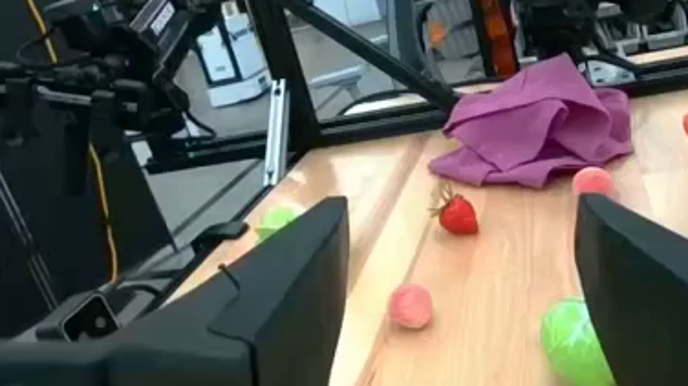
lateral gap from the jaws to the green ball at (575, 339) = 7.8 cm to the right
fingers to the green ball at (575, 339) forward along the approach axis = 14.8 cm
